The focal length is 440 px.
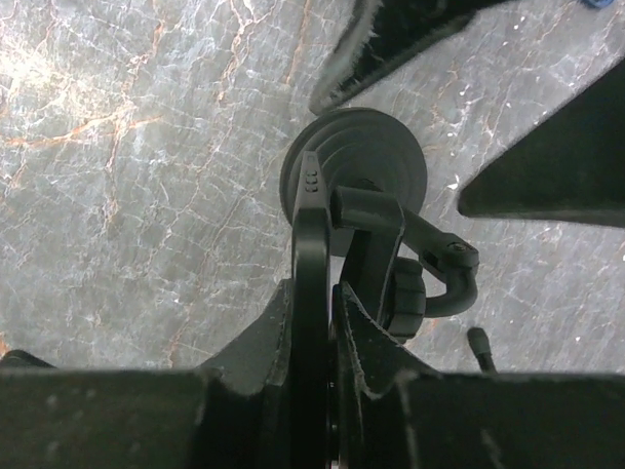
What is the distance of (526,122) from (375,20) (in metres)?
0.310

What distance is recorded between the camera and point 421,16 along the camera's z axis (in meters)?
0.086

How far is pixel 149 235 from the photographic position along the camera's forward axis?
314 mm

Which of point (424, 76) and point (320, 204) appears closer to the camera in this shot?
point (320, 204)

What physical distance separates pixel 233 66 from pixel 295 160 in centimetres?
7.4

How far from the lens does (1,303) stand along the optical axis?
0.306 m

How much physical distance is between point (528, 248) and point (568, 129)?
29.8 cm

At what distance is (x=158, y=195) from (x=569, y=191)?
255 mm

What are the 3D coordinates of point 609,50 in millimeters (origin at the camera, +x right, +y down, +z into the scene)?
(239, -148, 351)

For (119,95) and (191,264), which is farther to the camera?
(191,264)

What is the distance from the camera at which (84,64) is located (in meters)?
0.268

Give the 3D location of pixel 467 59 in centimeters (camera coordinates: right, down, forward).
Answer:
(11.4, -12.9, 32.4)

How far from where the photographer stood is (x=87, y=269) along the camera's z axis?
1.024 ft

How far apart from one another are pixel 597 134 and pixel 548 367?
1.387 ft

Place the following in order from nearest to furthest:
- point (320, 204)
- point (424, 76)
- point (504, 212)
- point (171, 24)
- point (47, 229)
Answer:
point (320, 204)
point (504, 212)
point (171, 24)
point (47, 229)
point (424, 76)

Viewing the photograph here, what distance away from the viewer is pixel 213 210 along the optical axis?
31.9cm

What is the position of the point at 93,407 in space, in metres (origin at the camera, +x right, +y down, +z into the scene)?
(-0.016, 0.013, 0.033)

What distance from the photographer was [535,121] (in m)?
0.357

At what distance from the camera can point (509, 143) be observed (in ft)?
1.175

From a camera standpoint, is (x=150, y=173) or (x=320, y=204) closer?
(x=320, y=204)

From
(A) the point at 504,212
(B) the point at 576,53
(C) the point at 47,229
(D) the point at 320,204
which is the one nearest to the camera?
(D) the point at 320,204

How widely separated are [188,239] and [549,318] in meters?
0.361

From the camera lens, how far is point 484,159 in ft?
1.175
